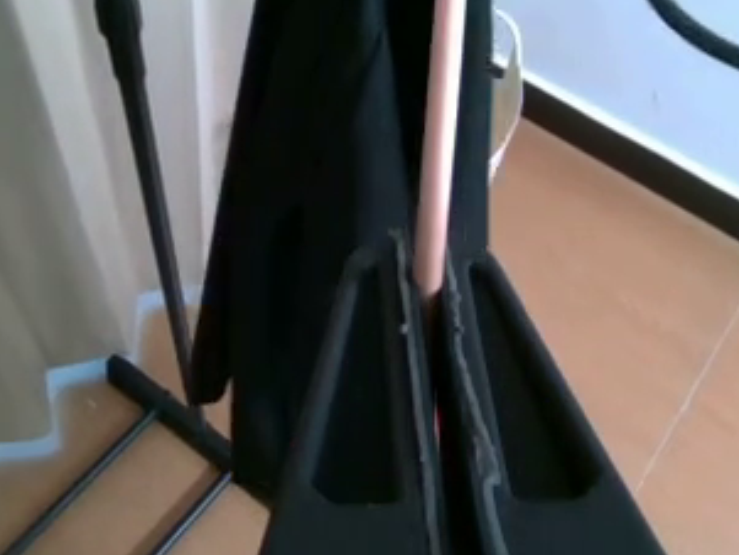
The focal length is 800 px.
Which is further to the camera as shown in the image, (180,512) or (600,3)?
(600,3)

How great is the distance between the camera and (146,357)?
137.0cm

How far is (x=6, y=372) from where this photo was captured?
42.62 inches

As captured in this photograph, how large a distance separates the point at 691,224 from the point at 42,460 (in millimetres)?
1281

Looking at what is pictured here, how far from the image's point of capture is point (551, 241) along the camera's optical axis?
1567 millimetres

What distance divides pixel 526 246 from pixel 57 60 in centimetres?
94.5

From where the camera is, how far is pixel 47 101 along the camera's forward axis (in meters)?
0.87

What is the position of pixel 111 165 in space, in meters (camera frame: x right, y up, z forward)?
(-0.367, 0.160, 1.146)

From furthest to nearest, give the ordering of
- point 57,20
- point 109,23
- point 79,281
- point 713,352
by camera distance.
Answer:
1. point 713,352
2. point 79,281
3. point 57,20
4. point 109,23

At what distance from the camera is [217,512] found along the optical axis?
121.6cm

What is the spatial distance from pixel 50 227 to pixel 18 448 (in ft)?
1.37

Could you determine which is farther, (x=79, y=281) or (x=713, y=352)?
(x=713, y=352)

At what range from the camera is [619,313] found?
1.47 m

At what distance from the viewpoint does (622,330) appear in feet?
4.76

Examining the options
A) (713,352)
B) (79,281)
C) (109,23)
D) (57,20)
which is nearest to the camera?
(109,23)

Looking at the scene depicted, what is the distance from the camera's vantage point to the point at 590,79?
160.4 cm

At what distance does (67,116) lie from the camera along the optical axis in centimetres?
95.5

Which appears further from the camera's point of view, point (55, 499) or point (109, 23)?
point (55, 499)

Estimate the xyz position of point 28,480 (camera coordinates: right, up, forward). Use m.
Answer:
(-0.530, -0.316, 1.233)

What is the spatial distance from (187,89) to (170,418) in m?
0.53

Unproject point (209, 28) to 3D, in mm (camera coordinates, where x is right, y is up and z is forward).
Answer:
(-208, 327, 1055)

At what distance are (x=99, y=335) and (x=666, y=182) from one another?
3.677 feet

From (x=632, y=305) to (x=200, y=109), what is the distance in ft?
2.84
